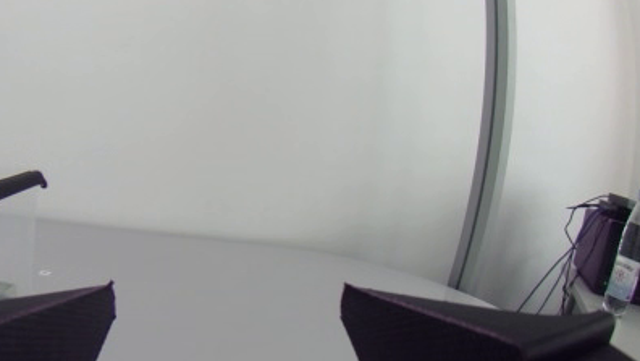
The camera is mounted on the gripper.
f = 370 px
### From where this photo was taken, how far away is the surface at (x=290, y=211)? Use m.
0.826 m

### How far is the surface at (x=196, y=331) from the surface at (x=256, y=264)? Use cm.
26.4 cm

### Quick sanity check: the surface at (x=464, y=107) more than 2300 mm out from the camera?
Nope

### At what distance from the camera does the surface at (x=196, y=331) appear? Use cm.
40.4 cm

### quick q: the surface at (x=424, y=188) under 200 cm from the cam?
Yep

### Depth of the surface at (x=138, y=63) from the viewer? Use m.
0.673 m

